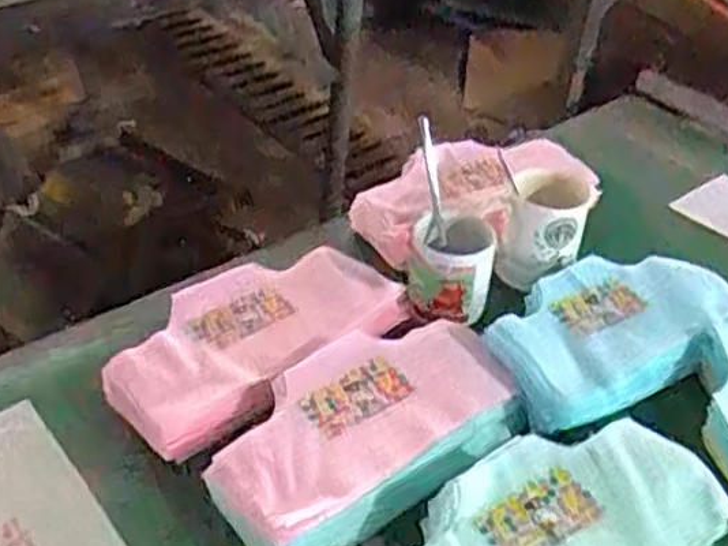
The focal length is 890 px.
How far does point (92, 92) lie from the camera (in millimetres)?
2548

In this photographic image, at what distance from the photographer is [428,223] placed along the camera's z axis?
0.917m

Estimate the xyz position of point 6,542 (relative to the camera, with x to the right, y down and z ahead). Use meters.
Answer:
(-0.279, 0.210, 0.685)

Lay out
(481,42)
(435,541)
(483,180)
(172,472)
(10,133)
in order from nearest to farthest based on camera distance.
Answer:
1. (435,541)
2. (172,472)
3. (483,180)
4. (10,133)
5. (481,42)

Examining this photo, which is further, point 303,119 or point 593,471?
point 303,119

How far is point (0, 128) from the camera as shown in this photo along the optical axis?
2.356 meters

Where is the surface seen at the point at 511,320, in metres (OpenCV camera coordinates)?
(0.142, 0.045, 0.857)

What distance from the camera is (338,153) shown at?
2767 millimetres

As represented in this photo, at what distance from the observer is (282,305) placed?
87.4 centimetres

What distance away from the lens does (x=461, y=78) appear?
2.851 metres

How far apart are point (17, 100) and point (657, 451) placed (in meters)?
2.032

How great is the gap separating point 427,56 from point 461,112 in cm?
21.5

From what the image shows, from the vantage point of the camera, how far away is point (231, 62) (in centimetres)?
274.6

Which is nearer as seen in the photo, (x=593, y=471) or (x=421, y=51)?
(x=593, y=471)

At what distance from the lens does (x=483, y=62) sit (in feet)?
9.118

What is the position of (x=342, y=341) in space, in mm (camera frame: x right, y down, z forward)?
(-20, 65, 834)

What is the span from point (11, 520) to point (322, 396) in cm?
27.2

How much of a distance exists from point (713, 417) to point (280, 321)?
0.405 m

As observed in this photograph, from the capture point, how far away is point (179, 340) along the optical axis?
0.798 meters

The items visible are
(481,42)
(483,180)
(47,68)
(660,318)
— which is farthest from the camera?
(481,42)

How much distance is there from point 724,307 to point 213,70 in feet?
7.022

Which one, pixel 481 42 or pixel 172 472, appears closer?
pixel 172 472

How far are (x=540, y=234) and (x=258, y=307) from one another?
0.300 m
